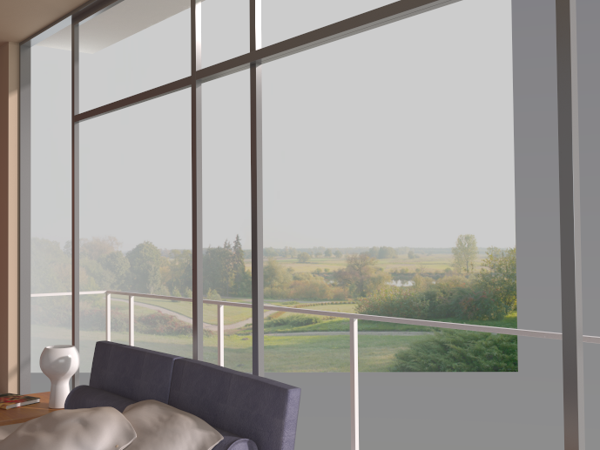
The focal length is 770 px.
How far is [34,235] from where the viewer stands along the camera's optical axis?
23086mm

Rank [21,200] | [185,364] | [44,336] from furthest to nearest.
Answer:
[44,336] → [21,200] → [185,364]

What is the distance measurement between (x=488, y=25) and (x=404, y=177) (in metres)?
5.20

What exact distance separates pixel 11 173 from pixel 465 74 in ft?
62.3

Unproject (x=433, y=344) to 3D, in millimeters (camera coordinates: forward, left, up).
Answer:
(23044, -3929, -3524)

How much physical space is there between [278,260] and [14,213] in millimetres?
17005

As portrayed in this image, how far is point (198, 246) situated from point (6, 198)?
2.79 m

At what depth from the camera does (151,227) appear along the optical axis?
23099 millimetres

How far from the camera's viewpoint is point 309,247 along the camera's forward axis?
75.8 ft

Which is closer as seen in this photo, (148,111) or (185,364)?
(185,364)

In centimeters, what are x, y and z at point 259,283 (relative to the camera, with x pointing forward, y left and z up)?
(380, 20, -29)

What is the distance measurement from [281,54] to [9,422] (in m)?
2.38

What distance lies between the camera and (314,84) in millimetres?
23226

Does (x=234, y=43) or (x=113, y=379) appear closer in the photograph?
(x=113, y=379)

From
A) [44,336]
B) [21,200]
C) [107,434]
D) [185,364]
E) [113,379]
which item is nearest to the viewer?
[107,434]

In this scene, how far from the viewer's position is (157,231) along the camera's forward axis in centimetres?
2310

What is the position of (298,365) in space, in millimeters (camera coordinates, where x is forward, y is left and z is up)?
(23016, 56, -4170)

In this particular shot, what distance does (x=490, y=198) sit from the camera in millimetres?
23169

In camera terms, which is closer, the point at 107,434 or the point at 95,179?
the point at 107,434

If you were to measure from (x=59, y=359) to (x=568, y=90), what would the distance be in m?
3.03

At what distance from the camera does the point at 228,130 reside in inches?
913

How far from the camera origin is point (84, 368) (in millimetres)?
22998

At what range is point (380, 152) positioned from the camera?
76.1 feet
